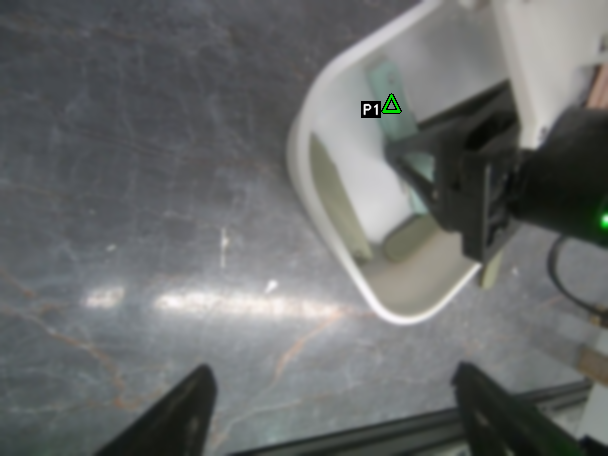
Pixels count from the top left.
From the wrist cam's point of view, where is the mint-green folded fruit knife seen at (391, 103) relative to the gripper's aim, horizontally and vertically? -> It needs 4.7 centimeters right and 8.1 centimeters up.
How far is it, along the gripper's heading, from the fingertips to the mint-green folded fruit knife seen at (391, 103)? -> Roughly 15.9 centimeters.
